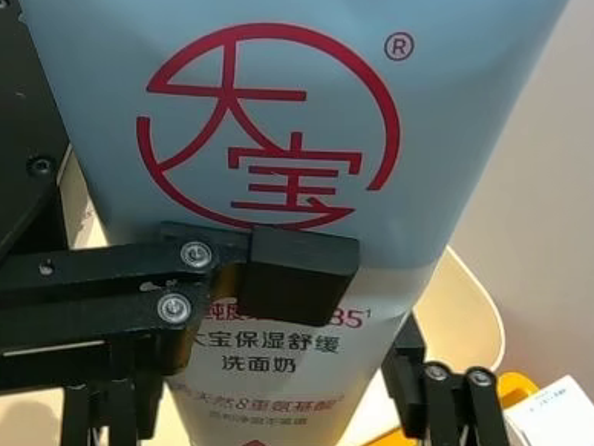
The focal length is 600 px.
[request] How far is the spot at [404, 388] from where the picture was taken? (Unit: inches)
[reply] 5.9 in
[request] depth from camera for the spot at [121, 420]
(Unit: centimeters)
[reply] 13.6 cm
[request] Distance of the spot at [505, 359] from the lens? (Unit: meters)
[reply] 0.410 m
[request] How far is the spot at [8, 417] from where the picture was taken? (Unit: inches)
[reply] 12.3 in
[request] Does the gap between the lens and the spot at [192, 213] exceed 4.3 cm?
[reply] yep
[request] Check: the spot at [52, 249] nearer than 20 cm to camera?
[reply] yep
